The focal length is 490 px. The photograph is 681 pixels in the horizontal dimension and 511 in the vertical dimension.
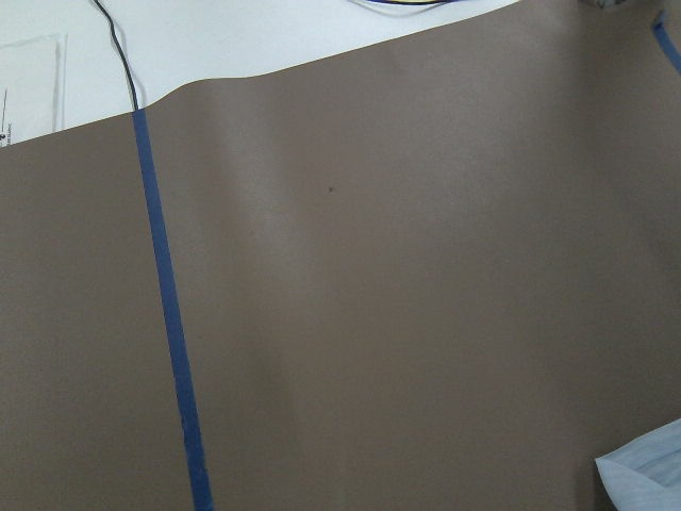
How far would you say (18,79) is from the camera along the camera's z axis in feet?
1.772

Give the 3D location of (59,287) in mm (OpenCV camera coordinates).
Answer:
(-185, 19, 324)

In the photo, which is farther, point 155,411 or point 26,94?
point 26,94

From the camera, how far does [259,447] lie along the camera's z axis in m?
0.277

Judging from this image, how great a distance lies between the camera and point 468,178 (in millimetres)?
339

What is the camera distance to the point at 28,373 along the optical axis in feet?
0.992

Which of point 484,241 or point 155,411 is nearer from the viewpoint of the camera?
point 155,411

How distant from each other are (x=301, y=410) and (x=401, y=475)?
0.065m

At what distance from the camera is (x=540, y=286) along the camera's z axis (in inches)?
12.03

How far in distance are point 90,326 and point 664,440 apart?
34.0cm

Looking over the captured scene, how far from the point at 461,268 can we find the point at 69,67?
49.1 cm

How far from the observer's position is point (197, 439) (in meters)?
0.281

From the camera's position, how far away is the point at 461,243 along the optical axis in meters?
0.320

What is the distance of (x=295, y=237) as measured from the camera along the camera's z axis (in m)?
0.328

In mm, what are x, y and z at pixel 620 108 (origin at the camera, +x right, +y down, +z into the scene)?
(201, -108, 355)

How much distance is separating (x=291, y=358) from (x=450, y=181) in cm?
16.0

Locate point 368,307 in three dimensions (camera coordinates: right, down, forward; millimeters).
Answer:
(17, 30, 307)

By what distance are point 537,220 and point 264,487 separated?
0.763 ft

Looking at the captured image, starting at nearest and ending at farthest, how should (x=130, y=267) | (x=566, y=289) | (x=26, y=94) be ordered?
(x=566, y=289) → (x=130, y=267) → (x=26, y=94)

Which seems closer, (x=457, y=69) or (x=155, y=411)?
(x=155, y=411)

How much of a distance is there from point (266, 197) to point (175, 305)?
94mm

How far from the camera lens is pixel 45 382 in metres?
0.299

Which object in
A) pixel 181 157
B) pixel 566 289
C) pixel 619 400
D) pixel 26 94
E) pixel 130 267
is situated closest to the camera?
pixel 619 400
